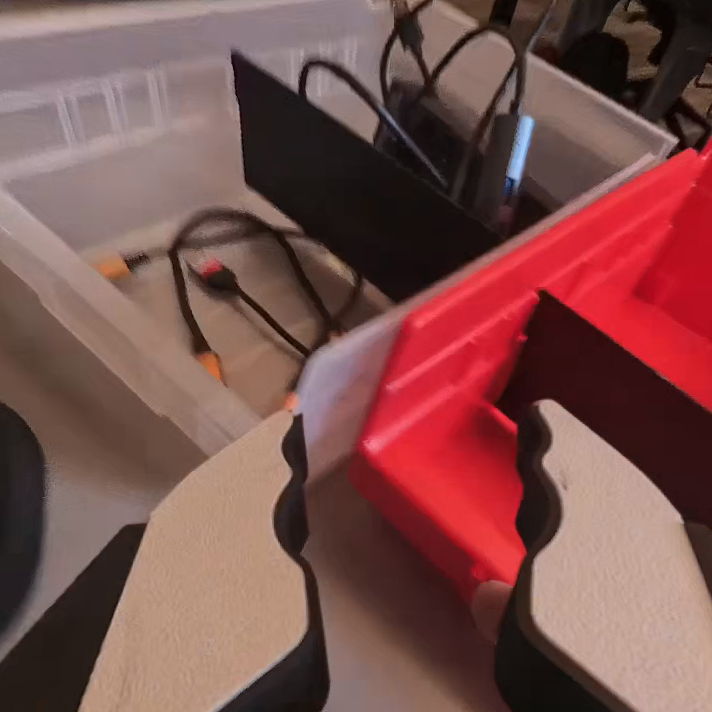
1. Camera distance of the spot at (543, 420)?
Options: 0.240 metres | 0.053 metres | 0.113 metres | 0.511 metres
0.113 metres
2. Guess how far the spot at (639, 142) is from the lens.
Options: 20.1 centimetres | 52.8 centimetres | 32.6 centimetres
32.6 centimetres
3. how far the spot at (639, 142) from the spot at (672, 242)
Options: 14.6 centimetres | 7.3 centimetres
7.3 centimetres
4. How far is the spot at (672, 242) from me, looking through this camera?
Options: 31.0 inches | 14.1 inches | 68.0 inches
14.1 inches
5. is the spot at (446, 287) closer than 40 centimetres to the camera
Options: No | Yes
Yes
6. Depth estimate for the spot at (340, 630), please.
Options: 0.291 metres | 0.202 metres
0.202 metres
